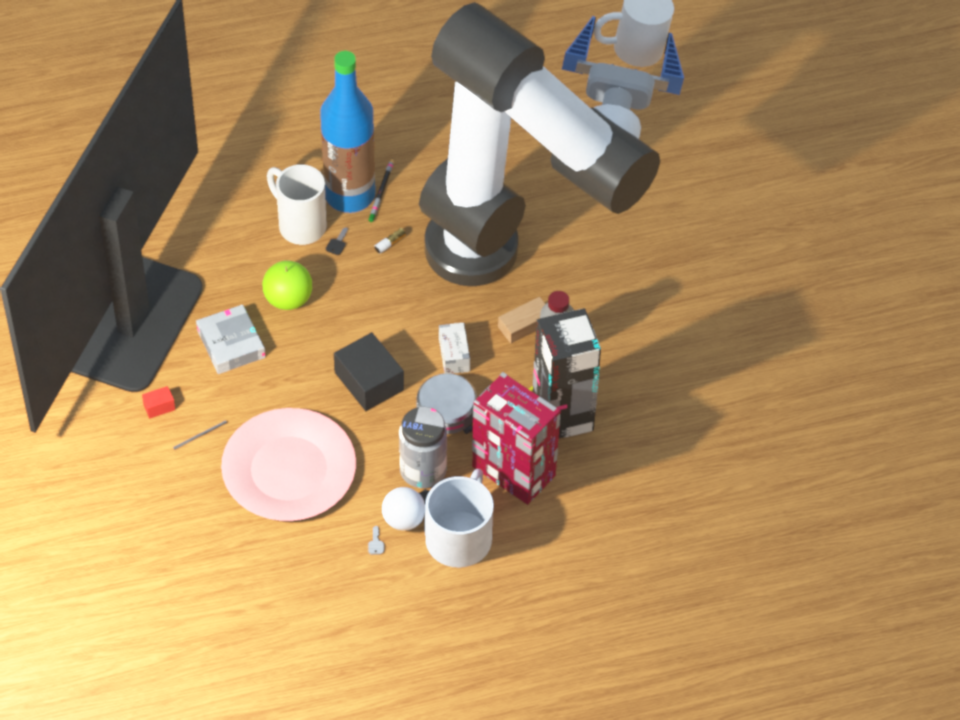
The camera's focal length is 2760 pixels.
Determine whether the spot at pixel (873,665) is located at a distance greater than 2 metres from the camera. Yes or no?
yes
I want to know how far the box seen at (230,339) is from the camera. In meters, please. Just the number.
3.92
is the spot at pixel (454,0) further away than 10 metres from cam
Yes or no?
no
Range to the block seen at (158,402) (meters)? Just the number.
3.86
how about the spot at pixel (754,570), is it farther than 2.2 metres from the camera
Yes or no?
yes
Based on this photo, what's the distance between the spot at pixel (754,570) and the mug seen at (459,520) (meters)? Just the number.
0.41
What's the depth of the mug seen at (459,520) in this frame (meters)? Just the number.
3.78
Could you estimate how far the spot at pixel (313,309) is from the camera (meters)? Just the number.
3.99
